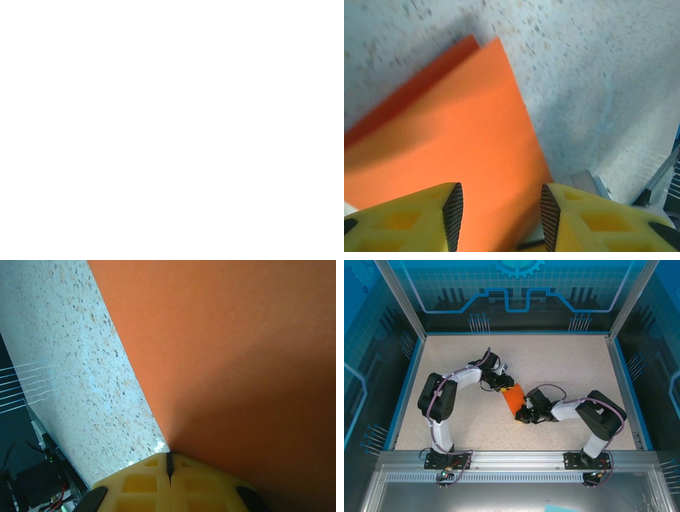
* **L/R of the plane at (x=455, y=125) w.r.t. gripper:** left
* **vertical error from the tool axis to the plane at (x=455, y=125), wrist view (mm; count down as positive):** -2
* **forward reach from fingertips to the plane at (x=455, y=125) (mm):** 47
